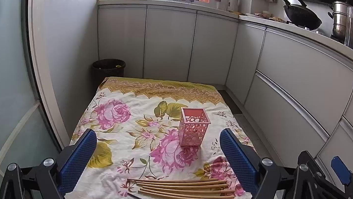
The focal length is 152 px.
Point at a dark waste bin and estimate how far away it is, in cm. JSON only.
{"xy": [109, 70], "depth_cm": 98.0}
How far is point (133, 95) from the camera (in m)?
0.672
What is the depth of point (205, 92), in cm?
75.6
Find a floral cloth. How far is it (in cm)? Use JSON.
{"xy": [115, 193], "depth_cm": 28.5}
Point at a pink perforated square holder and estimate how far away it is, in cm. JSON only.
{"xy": [193, 127], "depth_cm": 41.3}
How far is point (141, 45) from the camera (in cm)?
121.1
